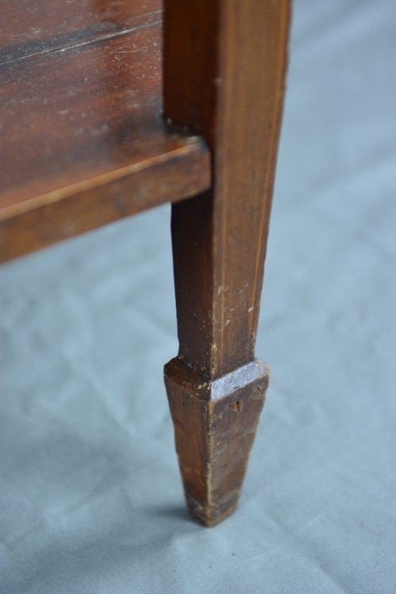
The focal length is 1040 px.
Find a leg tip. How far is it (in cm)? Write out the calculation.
Position in the image: (210, 512)
Edges: (188, 511), (233, 512)
Span in the image = √((233 - 188)² + (512 - 511)²) = 45 px
True span ≈ 2.3 cm
Distance = focal length × true span / span in the image = 1040 × 2.3 / 45 = 53.2 cm
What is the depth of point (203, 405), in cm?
47.1
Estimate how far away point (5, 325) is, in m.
0.695
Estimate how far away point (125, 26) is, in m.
0.502
